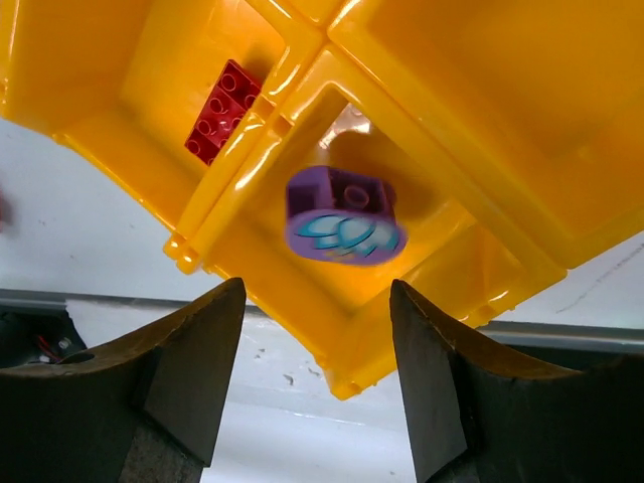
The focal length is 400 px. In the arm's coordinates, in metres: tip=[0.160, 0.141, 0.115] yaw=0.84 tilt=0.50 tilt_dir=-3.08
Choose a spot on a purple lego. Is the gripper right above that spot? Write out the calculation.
Purple lego: pixel (344, 213)
Spot straight below the gripper: (358, 227)
Offset right in the picture ≈ -0.006 m
Offset up in the picture ≈ 0.008 m
Picture right, in the arm's axes = (cos(yaw), sin(yaw)) = (cos(0.84), sin(0.84)) = (0.667, 0.745)
Picture up, in the arm's axes = (-sin(yaw), cos(yaw)) = (-0.745, 0.667)
Move = offset right · picture right + offset up · picture up = -0.006 · (0.667, 0.745) + 0.008 · (-0.745, 0.667) = (-0.010, 0.001) m
Target = tip + move = (0.160, 0.141) + (-0.010, 0.001) = (0.150, 0.142) m
Length of the move = √((-0.010)² + 0.001²) = 0.010 m
Lined up (within 0.02 m)? 0.010 < 0.02, so yes
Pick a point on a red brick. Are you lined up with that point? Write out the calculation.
Red brick: pixel (222, 112)
Spot straight below the gripper: (358, 227)
Offset right in the picture ≈ -0.088 m
Offset up in the picture ≈ 0.042 m
Picture right, in the arm's axes = (cos(yaw), sin(yaw)) = (cos(0.84), sin(0.84)) = (0.667, 0.745)
Picture up, in the arm's axes = (-sin(yaw), cos(yaw)) = (-0.745, 0.667)
Move = offset right · picture right + offset up · picture up = -0.088 · (0.667, 0.745) + 0.042 · (-0.745, 0.667) = (-0.090, -0.038) m
Target = tip + move = (0.160, 0.141) + (-0.090, -0.038) = (0.070, 0.103) m
Length of the move = √((-0.090)² + (-0.038)²) = 0.098 m
Lined up (within 0.02 m)? 0.098 ≥ 0.02, so no
